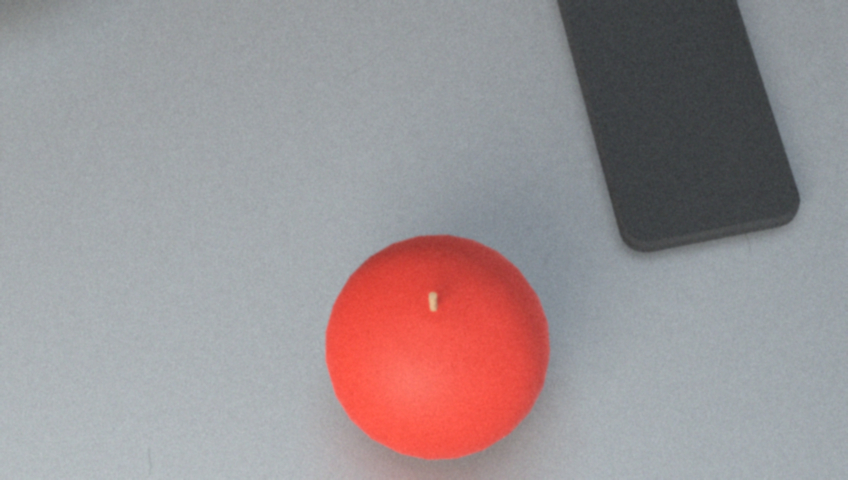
The 3D distance between the point at (x=456, y=287) and the point at (x=93, y=166) comes to 18.1 cm.
The point at (x=497, y=283) sits 55.5 cm from the camera.
A string stretched from the point at (x=587, y=2) to the point at (x=497, y=283) would measure 16.2 cm.
Measured from the camera, the closer of the point at (x=587, y=2) and the point at (x=429, y=337) is the point at (x=429, y=337).
